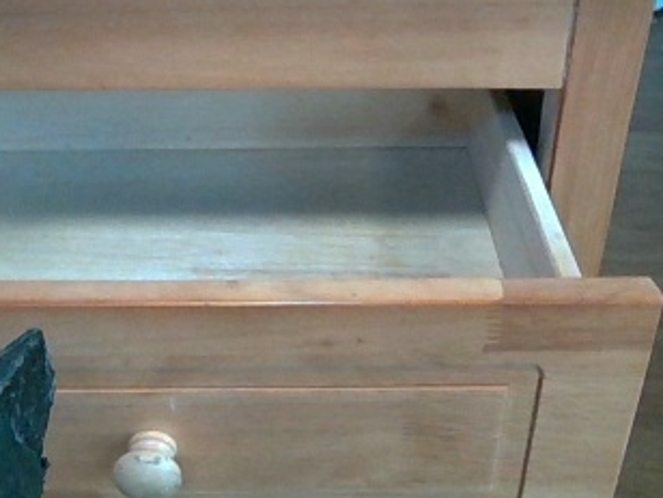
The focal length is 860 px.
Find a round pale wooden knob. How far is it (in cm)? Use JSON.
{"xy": [147, 471], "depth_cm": 31.3}
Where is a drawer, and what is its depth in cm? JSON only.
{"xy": [323, 287], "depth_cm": 30.0}
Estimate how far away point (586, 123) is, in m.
0.435
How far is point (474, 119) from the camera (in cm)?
55.3
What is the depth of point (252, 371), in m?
0.312
